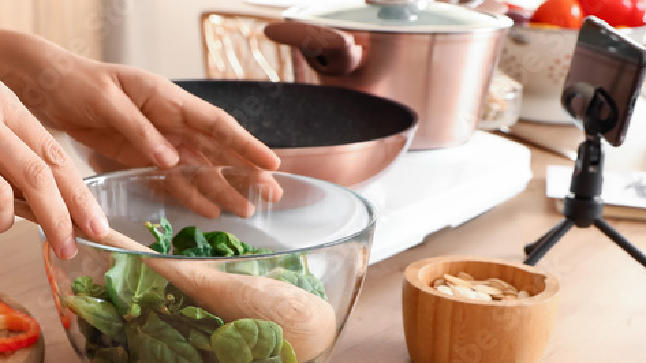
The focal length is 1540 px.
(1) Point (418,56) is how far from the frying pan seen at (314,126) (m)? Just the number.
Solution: 0.16
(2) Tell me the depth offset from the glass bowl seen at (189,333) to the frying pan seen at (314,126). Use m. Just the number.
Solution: 0.35
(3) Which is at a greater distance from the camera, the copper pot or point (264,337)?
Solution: copper pot
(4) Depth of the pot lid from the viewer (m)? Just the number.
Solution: 1.54
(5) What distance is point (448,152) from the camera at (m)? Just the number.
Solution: 1.56
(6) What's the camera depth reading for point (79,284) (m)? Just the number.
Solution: 1.11
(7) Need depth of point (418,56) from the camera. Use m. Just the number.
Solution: 1.51
